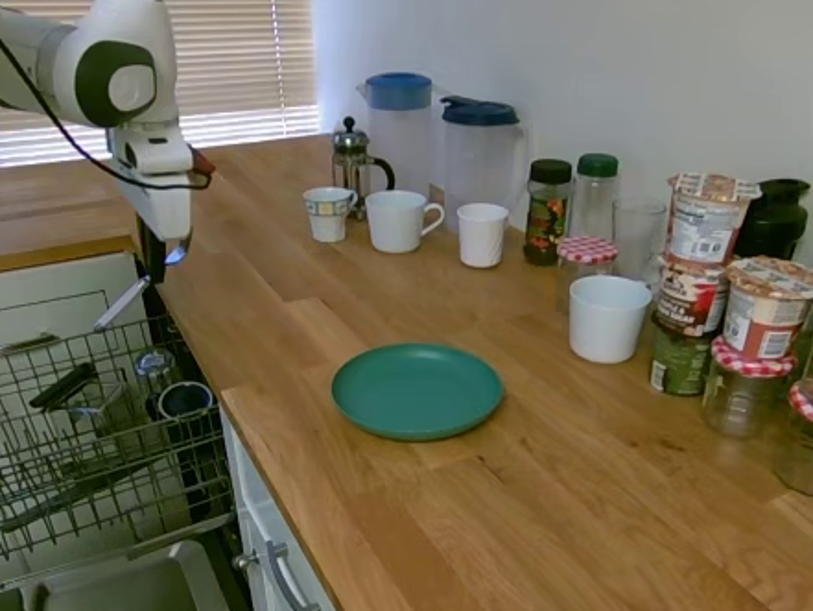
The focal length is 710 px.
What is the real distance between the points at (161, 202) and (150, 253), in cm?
13.0
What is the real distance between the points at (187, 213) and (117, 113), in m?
0.137
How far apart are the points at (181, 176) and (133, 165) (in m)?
0.053
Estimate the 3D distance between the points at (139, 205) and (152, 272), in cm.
10.0
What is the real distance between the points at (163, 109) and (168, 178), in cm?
7.9
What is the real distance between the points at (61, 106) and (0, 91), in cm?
7.7
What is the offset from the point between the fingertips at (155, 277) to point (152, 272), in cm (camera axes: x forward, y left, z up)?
-1.9, -0.2, 0.4
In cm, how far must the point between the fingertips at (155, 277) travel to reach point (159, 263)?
3.1
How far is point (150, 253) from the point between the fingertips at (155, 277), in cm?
4.8
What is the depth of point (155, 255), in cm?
94.7
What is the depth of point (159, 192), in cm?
82.4
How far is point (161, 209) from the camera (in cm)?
83.2
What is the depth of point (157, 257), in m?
0.951
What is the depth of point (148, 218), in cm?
86.8
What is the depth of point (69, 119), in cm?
74.5
